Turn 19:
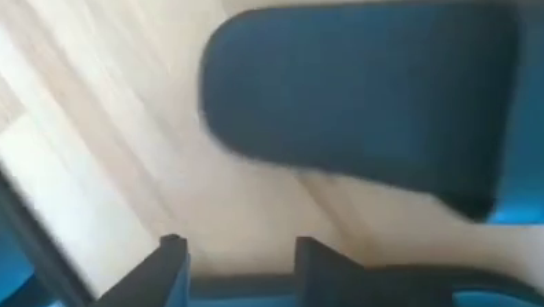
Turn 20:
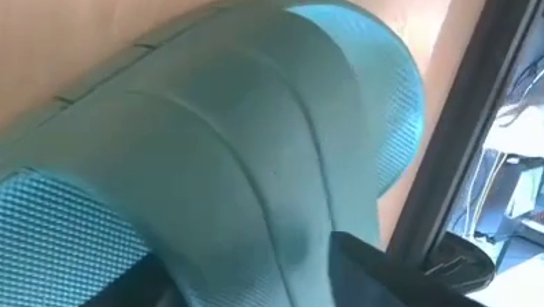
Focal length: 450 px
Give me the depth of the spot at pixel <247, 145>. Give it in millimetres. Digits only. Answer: 100
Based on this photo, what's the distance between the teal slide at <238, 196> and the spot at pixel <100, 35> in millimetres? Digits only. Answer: 67
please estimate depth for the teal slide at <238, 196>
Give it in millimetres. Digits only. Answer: 97
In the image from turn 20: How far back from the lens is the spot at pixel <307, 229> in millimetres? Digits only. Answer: 114
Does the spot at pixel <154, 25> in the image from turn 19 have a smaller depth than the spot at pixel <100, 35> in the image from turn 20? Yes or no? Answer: No
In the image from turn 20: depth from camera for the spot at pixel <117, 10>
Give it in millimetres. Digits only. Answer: 126
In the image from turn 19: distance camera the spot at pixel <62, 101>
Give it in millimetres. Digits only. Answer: 272
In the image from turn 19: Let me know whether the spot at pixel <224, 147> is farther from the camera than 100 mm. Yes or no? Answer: Yes
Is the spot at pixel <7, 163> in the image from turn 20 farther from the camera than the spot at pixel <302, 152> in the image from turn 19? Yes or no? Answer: No
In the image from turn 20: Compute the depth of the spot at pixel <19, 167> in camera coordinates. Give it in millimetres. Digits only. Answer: 90
